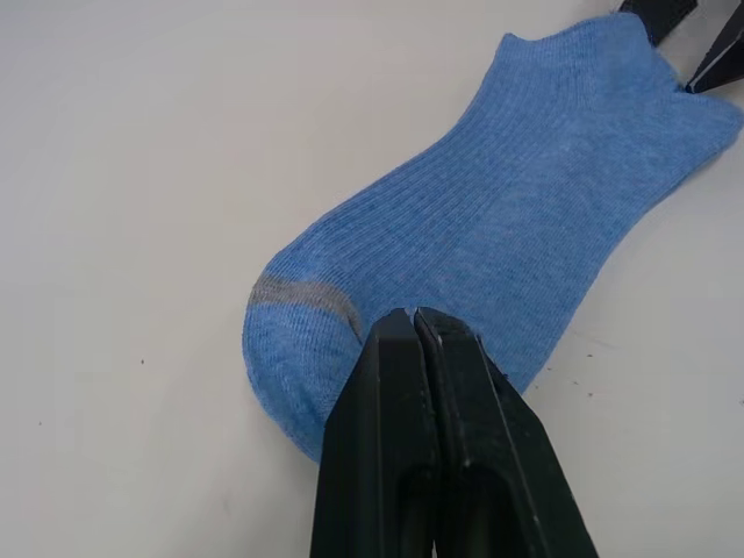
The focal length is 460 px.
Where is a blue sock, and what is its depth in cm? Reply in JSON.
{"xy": [492, 231], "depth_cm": 13.9}
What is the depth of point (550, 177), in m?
0.151
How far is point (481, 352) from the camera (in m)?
0.072
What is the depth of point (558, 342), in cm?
12.6
